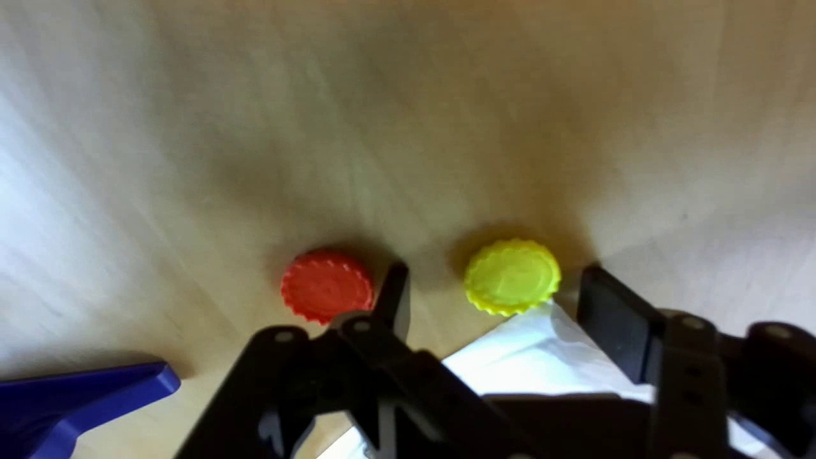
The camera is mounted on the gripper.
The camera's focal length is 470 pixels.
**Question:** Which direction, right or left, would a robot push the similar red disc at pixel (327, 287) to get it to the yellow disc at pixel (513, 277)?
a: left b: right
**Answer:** b: right

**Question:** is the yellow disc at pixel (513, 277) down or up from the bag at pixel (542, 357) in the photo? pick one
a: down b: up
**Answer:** b: up

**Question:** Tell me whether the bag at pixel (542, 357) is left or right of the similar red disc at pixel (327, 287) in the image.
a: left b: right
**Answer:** b: right

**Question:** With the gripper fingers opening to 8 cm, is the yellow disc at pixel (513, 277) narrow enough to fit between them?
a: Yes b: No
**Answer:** a: Yes

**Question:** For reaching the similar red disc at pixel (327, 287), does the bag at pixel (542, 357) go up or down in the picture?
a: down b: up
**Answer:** b: up

